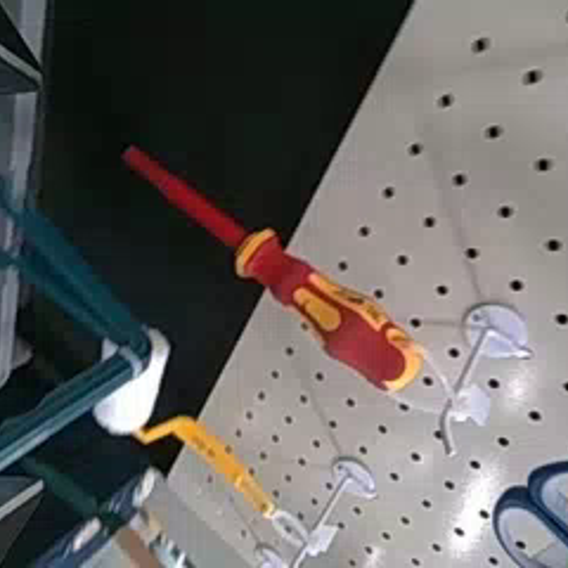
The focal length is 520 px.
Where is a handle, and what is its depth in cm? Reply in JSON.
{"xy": [363, 339], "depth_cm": 22.8}
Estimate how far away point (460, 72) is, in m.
0.252
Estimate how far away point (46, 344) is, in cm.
58.6
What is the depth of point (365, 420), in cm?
37.0
